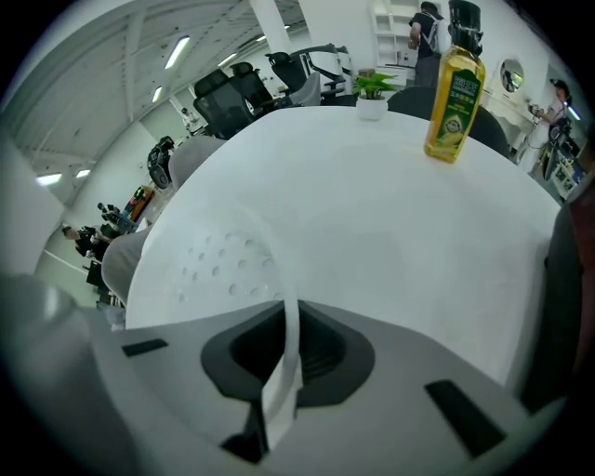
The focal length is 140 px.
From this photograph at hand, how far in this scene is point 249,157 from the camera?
260 mm

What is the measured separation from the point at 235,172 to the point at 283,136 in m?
0.130

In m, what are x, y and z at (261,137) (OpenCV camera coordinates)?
(-0.084, -0.235, 0.297)

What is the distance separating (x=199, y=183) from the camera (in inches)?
10.93

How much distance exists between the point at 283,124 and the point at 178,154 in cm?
63.3

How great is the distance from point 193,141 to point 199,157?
0.105m

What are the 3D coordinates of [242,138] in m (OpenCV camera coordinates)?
(-0.149, -0.262, 0.331)

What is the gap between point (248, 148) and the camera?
28.5 cm

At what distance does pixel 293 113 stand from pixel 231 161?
0.755 ft

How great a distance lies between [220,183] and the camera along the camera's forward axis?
0.802 ft

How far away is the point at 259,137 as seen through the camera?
30.0 centimetres

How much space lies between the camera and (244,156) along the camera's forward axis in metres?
0.269

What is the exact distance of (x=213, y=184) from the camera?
0.252 m

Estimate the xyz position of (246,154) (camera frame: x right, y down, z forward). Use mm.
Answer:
(-107, -170, 270)

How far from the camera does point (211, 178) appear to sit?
0.877 feet

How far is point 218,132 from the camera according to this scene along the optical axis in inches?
47.07

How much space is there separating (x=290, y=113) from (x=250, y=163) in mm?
237
